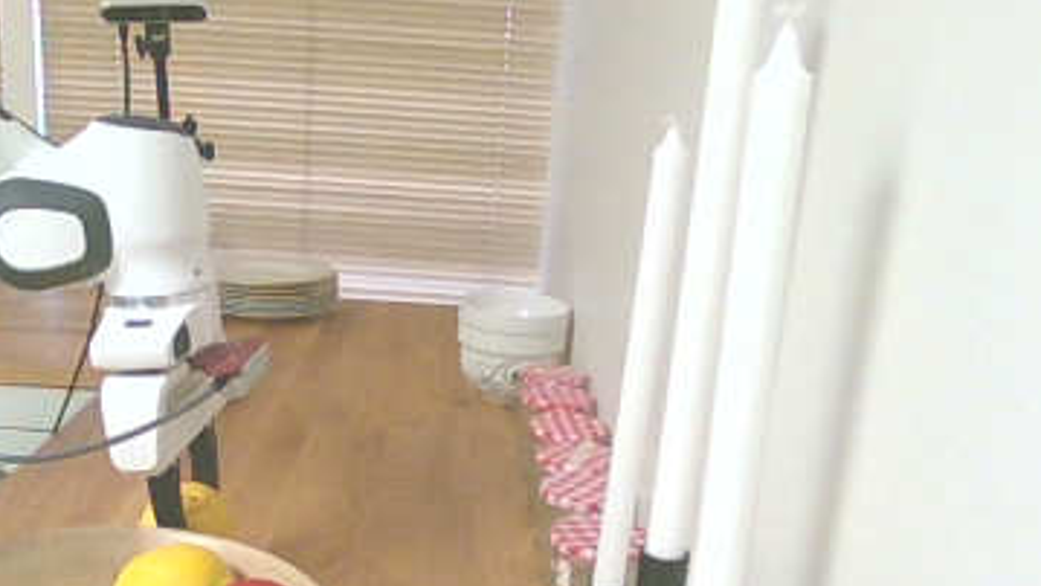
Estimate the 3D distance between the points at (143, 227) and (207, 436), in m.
0.204
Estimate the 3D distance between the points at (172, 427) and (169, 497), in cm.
6.3
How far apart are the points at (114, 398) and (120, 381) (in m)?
0.014
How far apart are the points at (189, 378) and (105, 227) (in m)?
0.142
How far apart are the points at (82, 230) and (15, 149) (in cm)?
16.3
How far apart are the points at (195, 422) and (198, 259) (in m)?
0.134
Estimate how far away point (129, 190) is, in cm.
83.5
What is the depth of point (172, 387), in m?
0.882
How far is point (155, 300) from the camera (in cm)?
85.9
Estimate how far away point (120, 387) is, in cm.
83.5
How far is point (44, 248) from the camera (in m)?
0.838
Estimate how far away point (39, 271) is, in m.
0.842
